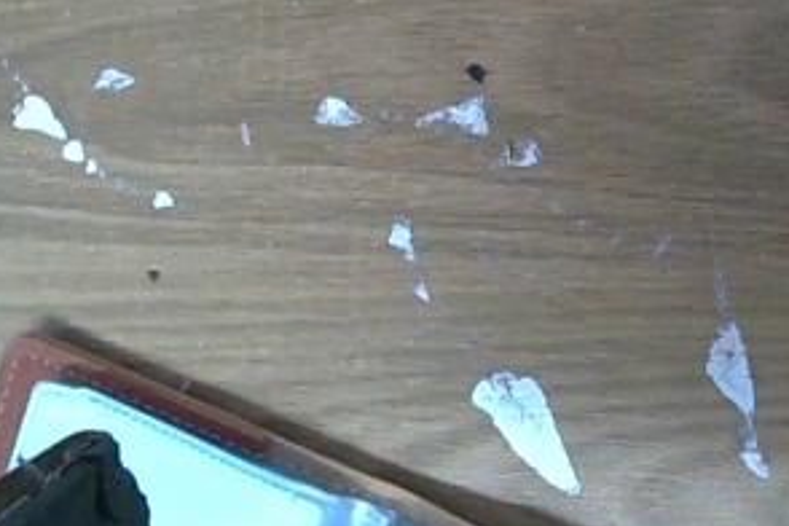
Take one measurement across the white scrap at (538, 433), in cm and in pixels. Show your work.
Actual size ≈ 2.2 cm
Edges: (490, 375), (581, 485)
Size in pixels = √((581 − 490)² + (485 − 375)²) = 143 px
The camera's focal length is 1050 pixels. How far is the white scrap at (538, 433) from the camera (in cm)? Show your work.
Depth = focal length × actual size / size in pixels = 1050 × 2.2 / 143 = 16.2 cm
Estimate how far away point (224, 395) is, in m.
0.185
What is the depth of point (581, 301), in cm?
16.8
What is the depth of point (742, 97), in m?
0.165
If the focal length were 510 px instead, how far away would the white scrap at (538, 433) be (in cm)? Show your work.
Depth = focal length × actual size / size in pixels = 510 × 2.2 / 143 = 7.8 cm
